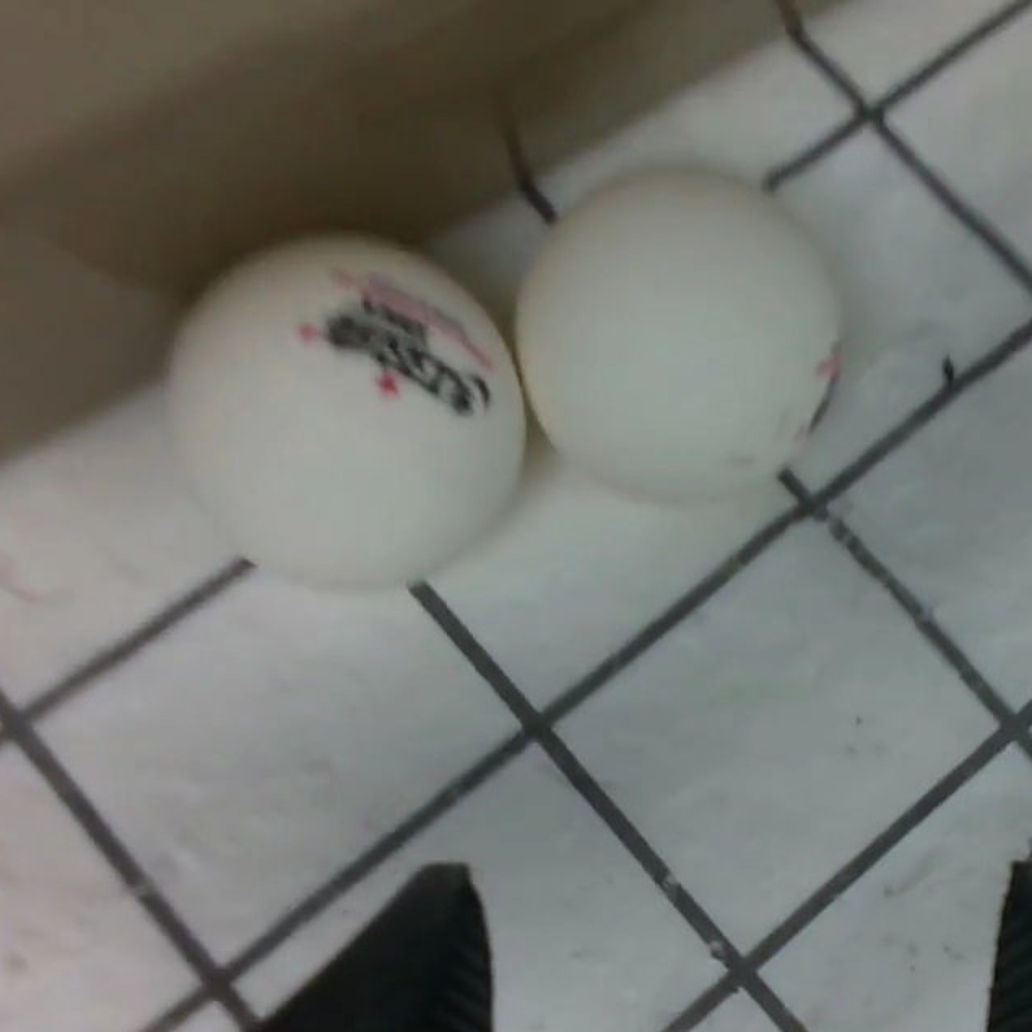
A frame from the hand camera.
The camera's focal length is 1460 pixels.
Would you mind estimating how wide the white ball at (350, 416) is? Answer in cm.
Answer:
3.6 cm.
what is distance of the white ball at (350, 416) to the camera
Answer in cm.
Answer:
15.3 cm.
